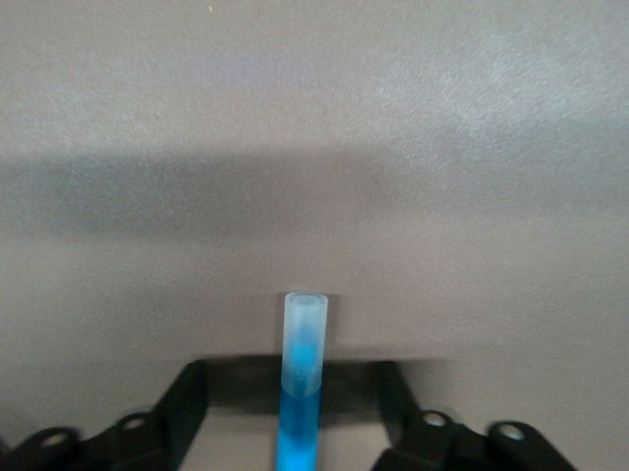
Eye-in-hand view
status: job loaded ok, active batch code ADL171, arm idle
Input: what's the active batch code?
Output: ADL171
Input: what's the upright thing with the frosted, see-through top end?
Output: a blue tube, maybe a marker or pen
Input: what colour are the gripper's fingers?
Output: black
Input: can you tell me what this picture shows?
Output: a blue tube with a cloudy, see-through end sits between two black gripper fingers, in front of a plain greyish surface.
